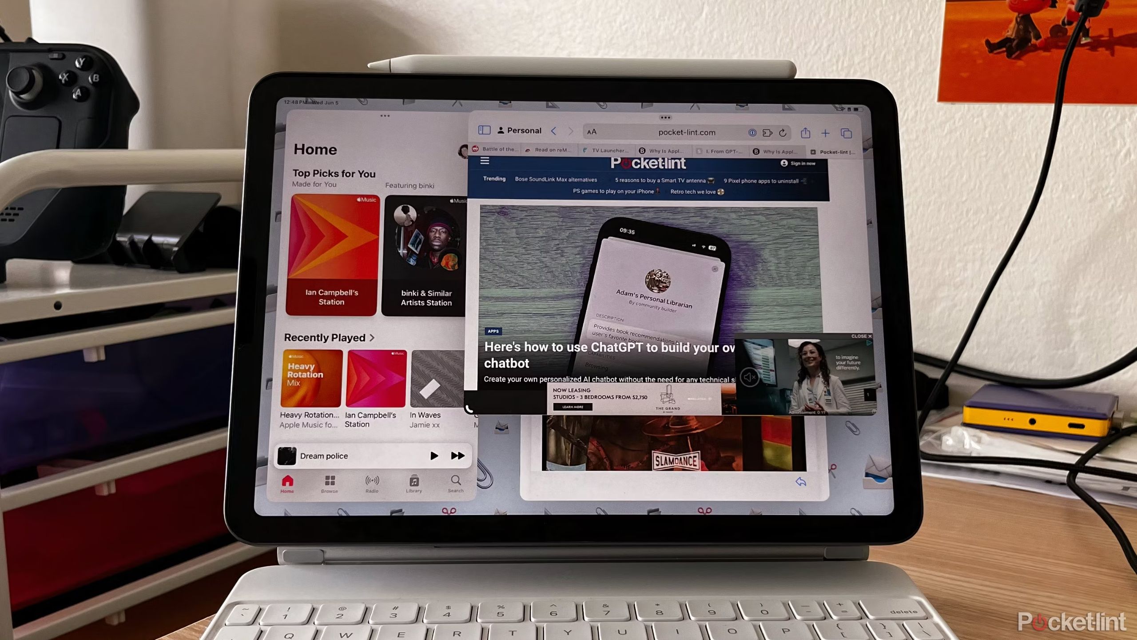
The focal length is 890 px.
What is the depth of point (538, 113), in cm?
34.7
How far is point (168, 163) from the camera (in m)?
0.493
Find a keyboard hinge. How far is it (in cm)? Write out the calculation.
Position in the image: (563, 554)
Endpoints: (276, 554), (868, 554)
Span in the image = 868 - 276 = 592 px
Actual span ~ 22.1 cm
Distance = focal length * actual span / span in the image = 890 * 22.1 / 592 = 33.2 cm
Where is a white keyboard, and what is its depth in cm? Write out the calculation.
Position in the image: (582, 621)
Endpoints: (224, 621), (929, 621)
Span in the image = 929 - 224 = 705 px
Actual span ~ 23.4 cm
Distance = focal length * actual span / span in the image = 890 * 23.4 / 705 = 29.5 cm
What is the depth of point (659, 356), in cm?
33.4
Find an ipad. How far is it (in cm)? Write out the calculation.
Position in the image: (572, 313)
Endpoints: (236, 313), (908, 319)
Span in the image = sqrt((908 - 236)**2 + (319 - 313)**2) = 672 px
Actual span ~ 25.2 cm
Distance = focal length * actual span / span in the image = 890 * 25.2 / 672 = 33.4 cm
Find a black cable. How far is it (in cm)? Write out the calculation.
Position in the image: (1023, 225)
Endpoints: (921, 426), (1088, 16)
Span in the image = sqrt((1088 - 921)**2 + (426 - 16)**2) = 443 px
Actual span ~ 24.4 cm
Distance = focal length * actual span / span in the image = 890 * 24.4 / 443 = 49.0 cm
